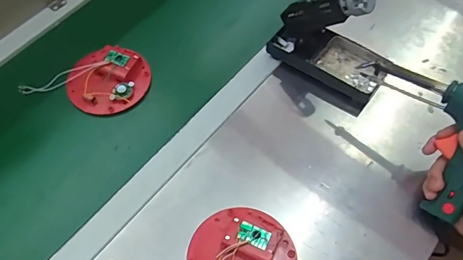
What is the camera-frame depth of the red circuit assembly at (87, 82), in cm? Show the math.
Edges: (27, 94), (127, 48)
Physical size across the line of sight ≈ 16.3 cm
Size in pixels = √((127 - 27)² + (94 - 48)²) = 110 px
Focal length ≈ 390 px
Depth = focal length × physical size / size in pixels = 390 × 16.3 / 110 = 57.8 cm
